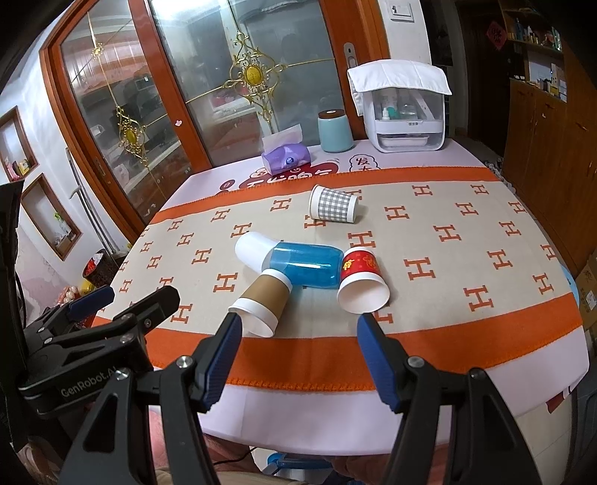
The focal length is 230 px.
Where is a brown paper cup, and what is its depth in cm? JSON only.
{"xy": [260, 307], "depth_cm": 28.8}
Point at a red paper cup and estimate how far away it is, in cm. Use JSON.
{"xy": [363, 292], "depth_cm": 29.7}
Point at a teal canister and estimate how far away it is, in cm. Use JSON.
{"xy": [334, 132], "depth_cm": 64.1}
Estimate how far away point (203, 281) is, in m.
0.431
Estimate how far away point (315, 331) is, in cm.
31.1
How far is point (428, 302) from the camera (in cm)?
29.3
